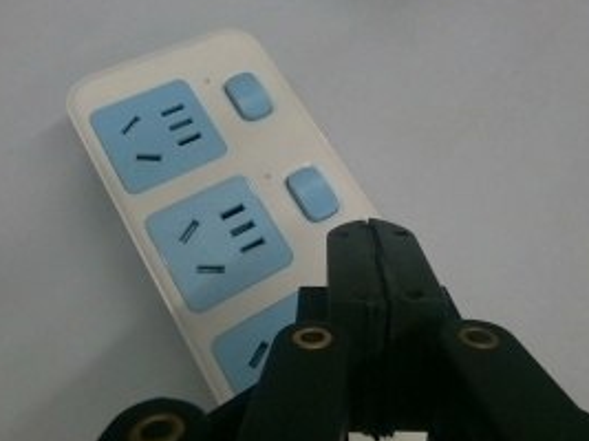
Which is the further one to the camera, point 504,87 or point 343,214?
point 504,87

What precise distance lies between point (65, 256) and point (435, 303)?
0.14 meters

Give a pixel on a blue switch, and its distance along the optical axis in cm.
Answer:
(314, 195), 15.4 cm

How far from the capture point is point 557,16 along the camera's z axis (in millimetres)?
238

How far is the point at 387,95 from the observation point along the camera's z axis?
0.686ft

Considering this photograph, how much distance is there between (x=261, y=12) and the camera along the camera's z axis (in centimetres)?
22.0

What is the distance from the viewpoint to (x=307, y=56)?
0.700ft

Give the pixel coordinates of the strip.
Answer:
[186,186]

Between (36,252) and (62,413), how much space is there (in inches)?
2.18

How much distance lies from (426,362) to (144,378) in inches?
4.37

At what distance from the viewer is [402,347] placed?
78 mm

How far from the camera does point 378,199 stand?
19.0 centimetres

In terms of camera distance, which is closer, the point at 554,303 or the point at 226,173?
the point at 226,173

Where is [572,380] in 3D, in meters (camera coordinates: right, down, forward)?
(0.102, 0.059, 0.168)

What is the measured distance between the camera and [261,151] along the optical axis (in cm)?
15.9

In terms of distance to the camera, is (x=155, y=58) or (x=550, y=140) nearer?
(x=155, y=58)

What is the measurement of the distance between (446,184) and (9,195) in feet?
0.55

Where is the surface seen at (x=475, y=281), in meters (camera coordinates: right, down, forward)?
(0.070, 0.023, 0.180)

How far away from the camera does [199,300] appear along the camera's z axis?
13.8 centimetres
